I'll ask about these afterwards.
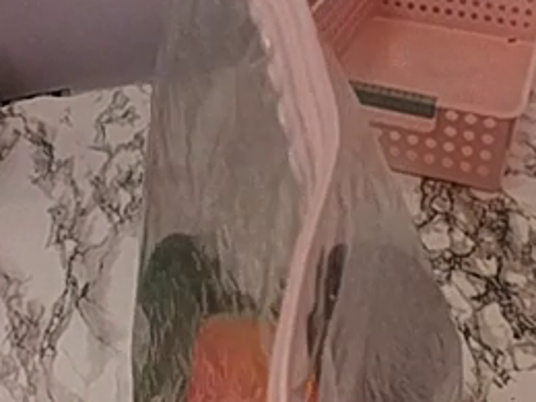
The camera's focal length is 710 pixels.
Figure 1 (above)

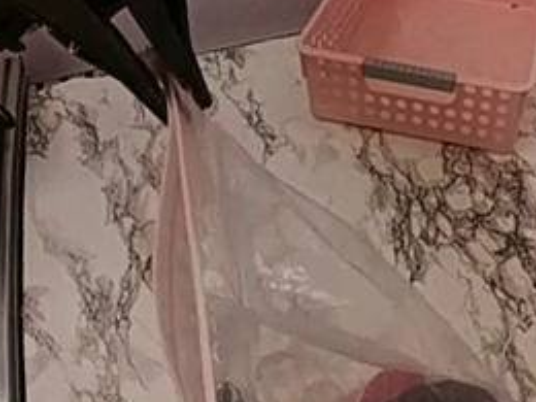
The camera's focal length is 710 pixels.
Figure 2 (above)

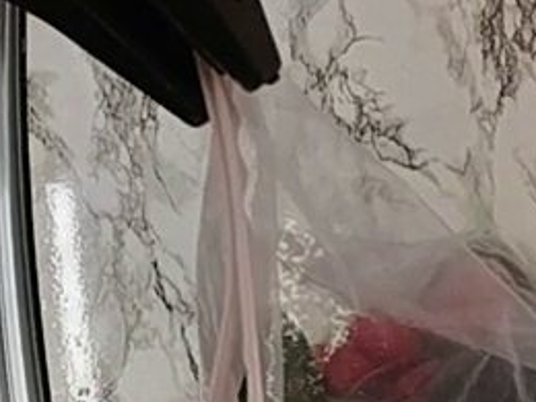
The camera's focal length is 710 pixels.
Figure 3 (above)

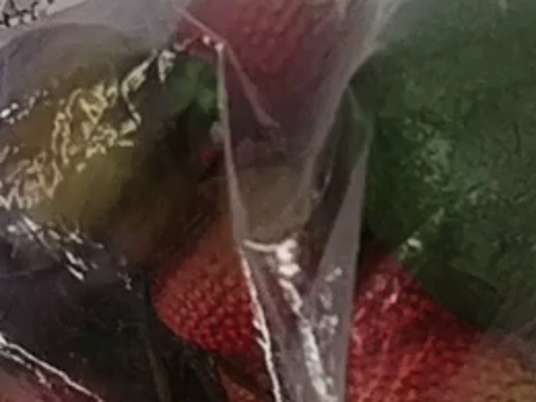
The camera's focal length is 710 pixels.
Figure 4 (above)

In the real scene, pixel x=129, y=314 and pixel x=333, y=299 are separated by 0.04 meters, point to point.
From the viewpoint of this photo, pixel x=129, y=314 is 0.12 meters away.
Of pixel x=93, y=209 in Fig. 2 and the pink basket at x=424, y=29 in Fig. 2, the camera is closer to pixel x=93, y=209 in Fig. 2.
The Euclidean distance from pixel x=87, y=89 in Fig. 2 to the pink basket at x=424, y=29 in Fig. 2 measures 0.37 meters.
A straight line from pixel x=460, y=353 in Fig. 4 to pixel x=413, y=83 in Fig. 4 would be 0.04 meters long.
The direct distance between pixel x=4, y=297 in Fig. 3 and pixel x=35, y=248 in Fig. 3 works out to 0.03 meters.
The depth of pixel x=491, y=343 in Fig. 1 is 0.44 meters.
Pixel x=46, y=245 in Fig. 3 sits 0.40 meters from the camera.
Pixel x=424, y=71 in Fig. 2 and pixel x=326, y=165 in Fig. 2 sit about 0.12 meters from each other.
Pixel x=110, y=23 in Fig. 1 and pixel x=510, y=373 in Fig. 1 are 0.56 meters apart.
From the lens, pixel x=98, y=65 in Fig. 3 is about 0.45 meters away.
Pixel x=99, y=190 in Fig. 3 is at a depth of 0.41 meters.
